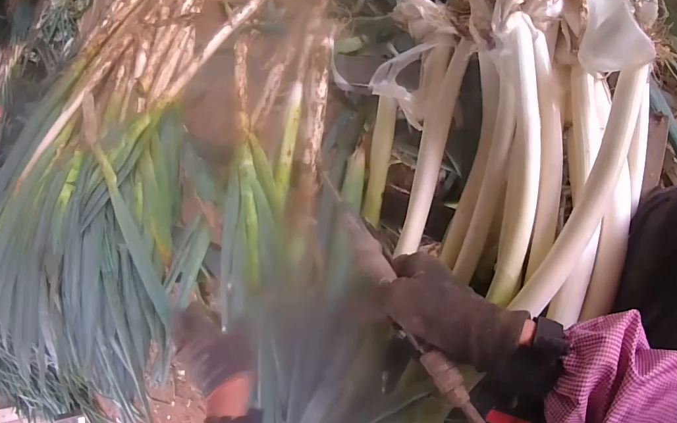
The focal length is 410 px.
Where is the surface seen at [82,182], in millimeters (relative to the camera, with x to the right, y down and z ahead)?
(-459, -60, 622)

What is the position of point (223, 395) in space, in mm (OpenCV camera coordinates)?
(-132, 211, 417)

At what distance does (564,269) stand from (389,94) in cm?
27.7

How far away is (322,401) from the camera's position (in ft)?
1.506

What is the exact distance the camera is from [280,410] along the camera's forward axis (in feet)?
1.681

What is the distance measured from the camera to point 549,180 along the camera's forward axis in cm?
30.8

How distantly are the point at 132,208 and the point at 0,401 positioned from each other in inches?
90.44

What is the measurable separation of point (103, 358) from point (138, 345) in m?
0.093

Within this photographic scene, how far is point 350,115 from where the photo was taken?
524mm

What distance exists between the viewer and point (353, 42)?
22.79 inches

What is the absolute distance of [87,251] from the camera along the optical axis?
2.133 ft

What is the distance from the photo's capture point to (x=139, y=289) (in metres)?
0.674

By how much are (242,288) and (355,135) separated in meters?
0.261

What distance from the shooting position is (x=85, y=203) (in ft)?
2.093

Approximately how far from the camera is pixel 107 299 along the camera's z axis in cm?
64.3

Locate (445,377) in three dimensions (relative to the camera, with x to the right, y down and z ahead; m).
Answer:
(0.081, 0.122, 0.276)

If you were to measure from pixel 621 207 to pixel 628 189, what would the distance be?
0.020 m
